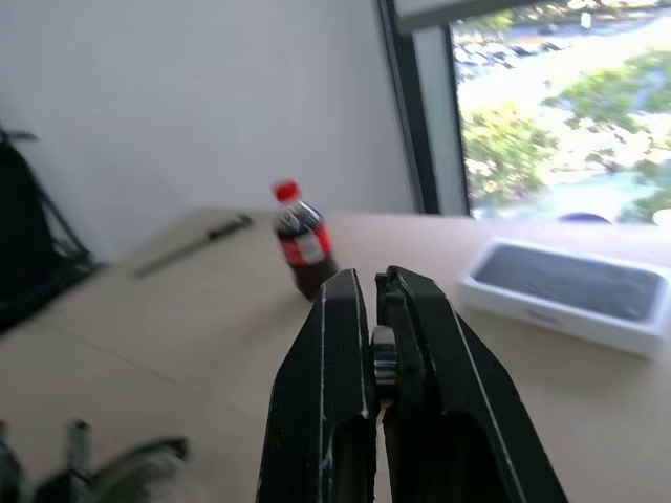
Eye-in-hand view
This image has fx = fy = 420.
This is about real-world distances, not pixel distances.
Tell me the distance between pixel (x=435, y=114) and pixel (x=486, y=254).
The distance is about 45 cm.
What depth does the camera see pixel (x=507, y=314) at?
Its depth is about 41 cm.
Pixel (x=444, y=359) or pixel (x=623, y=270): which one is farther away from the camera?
That would be pixel (x=623, y=270).
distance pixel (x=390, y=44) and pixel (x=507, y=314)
~57 cm
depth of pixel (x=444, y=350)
7 cm.
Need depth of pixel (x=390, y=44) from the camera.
That's 76 cm.
